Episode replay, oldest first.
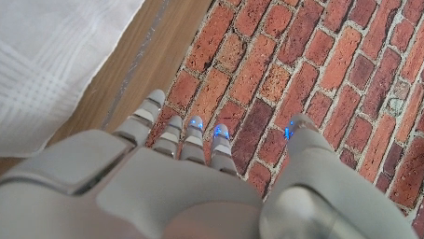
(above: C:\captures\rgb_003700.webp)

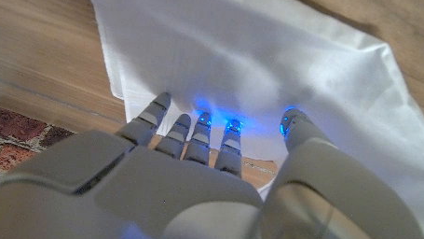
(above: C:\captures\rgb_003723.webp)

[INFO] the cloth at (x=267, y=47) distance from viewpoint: 102 mm
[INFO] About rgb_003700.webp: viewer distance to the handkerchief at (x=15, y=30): 113 mm
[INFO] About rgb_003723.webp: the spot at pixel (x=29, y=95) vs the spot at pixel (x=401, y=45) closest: The spot at pixel (x=401, y=45)
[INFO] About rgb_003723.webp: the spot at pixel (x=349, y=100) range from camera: 115 mm
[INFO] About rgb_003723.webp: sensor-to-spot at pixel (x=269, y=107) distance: 142 mm
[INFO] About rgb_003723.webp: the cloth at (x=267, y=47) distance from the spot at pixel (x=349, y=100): 56 mm
